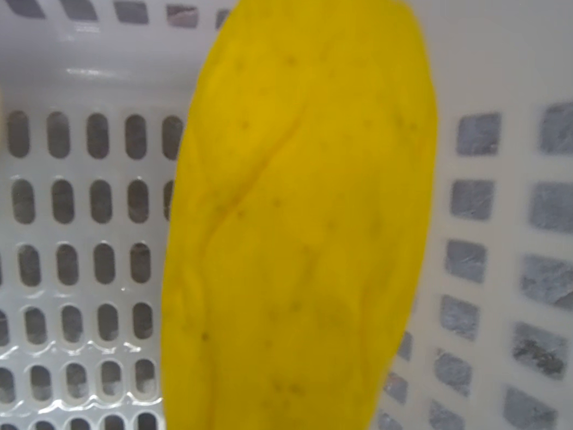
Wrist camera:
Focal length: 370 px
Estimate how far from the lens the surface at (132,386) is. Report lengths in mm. 107 millimetres
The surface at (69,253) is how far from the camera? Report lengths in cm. 9.7 centimetres
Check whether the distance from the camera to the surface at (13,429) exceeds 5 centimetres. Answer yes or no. yes
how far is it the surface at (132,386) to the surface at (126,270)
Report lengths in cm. 3.6 centimetres
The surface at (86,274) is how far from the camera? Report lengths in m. 0.099 metres
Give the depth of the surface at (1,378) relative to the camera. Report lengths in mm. 96 millimetres
